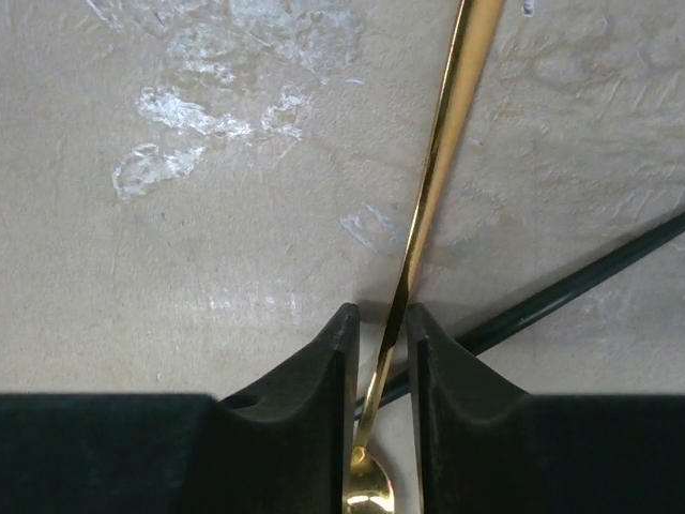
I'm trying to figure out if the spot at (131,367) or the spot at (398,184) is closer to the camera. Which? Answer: spot at (398,184)
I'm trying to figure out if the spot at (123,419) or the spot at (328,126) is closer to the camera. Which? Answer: spot at (123,419)
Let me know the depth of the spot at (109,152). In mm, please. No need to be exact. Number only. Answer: 150
